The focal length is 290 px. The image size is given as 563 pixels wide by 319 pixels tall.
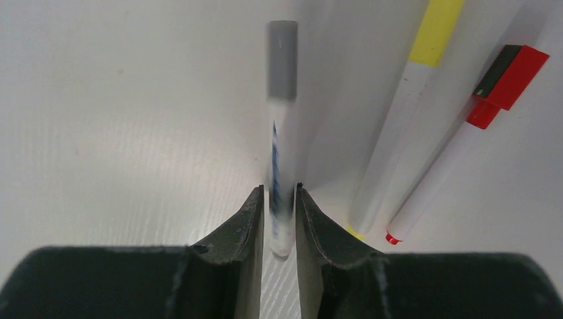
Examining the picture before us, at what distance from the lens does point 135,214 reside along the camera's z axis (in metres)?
0.17

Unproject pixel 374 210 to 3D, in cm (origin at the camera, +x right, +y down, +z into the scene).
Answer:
(4.7, 2.6, 14.7)

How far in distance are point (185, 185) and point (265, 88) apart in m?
0.07

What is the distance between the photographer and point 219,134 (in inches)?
5.82

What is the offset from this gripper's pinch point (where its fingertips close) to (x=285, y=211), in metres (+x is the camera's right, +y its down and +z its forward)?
(0.003, 0.010, 0.000)

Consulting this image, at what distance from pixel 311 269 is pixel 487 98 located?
100 mm

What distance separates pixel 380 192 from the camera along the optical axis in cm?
14.3

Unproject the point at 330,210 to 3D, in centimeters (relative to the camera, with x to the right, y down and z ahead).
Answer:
(2.6, 2.8, 15.7)

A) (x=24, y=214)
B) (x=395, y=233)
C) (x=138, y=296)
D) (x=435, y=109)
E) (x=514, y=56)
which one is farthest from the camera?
(x=24, y=214)

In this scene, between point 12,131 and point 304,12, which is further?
point 12,131

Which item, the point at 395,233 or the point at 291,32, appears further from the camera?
the point at 395,233

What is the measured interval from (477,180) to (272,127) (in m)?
0.10

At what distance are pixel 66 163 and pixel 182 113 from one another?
8.3 cm

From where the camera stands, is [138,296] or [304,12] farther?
[304,12]

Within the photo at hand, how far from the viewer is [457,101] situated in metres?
0.13

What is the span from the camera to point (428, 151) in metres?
0.14

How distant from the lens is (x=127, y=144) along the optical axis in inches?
6.18

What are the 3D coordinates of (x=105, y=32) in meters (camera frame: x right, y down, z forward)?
(-0.085, -0.060, 0.135)

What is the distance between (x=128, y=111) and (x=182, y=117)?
0.03 meters

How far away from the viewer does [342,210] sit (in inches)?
6.13

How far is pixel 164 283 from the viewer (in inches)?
1.26

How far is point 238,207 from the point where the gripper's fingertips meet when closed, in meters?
0.03

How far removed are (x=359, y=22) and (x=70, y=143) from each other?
0.17m

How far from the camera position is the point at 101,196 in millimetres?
173

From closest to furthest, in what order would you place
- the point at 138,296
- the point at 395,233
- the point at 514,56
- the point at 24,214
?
the point at 138,296
the point at 514,56
the point at 395,233
the point at 24,214

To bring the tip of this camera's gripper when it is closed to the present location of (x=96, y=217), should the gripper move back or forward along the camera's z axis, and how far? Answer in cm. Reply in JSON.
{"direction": "forward", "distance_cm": 3.0}

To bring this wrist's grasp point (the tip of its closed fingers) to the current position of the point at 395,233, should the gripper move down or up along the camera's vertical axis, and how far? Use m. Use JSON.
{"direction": "down", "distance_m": 0.022}
